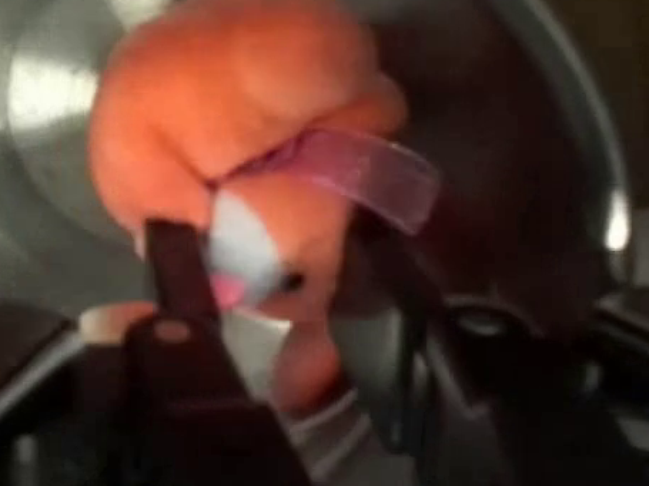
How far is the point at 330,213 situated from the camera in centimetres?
15.3

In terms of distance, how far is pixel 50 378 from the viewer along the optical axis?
0.11 meters

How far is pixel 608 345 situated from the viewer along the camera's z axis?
12.9 cm

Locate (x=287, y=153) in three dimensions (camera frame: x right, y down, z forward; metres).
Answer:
(-0.005, -0.013, 0.154)

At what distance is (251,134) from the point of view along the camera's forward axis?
15.2 cm

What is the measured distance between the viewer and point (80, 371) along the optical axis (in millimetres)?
115

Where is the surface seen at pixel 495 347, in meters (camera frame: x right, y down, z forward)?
(0.018, 0.011, 0.123)

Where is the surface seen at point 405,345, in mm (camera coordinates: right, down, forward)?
(9, 12, 131)

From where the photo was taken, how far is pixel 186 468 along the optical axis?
9.3 centimetres

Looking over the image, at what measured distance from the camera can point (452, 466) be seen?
116 mm

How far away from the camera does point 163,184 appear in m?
0.15

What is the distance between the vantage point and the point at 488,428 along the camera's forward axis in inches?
4.12
